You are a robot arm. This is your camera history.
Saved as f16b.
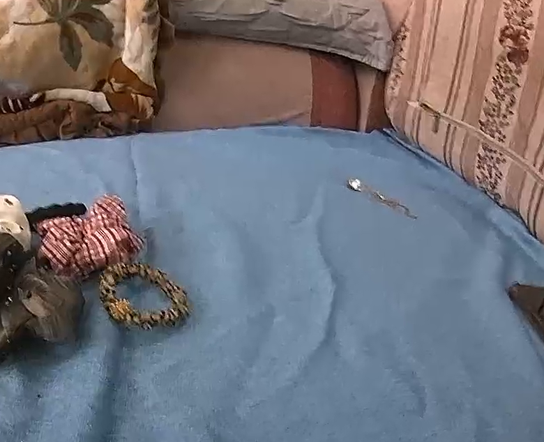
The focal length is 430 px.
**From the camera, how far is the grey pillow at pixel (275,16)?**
Approximately 0.615m.

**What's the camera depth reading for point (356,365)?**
Depth: 0.241m.

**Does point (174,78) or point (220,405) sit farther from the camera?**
That would be point (174,78).

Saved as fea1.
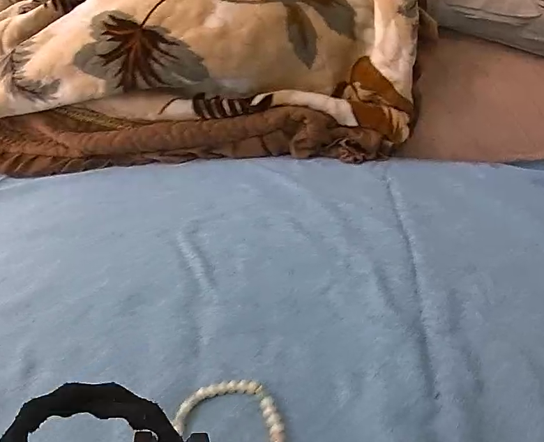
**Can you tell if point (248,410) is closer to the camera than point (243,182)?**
Yes.

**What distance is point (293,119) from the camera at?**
I'd say 0.468m.

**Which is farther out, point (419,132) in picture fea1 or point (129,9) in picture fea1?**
Point (419,132) in picture fea1 is further away.

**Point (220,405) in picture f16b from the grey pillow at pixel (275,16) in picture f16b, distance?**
roughly 0.587m

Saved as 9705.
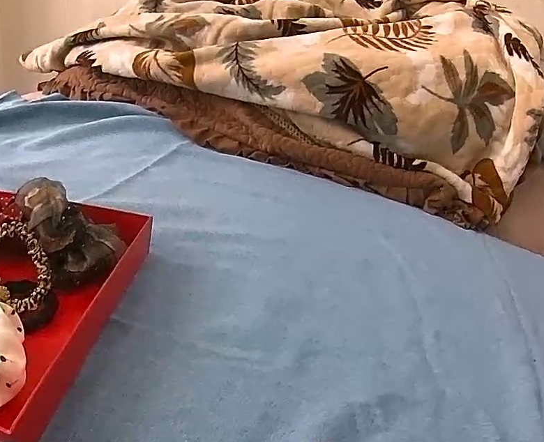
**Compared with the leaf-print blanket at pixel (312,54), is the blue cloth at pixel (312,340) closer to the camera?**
Yes.

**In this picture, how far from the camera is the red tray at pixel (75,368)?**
Approximately 0.220m.

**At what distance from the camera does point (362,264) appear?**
Close to 0.433m.

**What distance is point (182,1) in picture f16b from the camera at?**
Somewhere near 0.562m.

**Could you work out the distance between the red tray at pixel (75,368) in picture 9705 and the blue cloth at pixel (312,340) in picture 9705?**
Estimated: 0.171m.

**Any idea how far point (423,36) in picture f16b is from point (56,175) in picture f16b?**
0.580m or so.

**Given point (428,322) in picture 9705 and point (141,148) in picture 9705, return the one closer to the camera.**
It's point (428,322) in picture 9705.

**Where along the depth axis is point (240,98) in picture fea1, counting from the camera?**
0.465m or so.

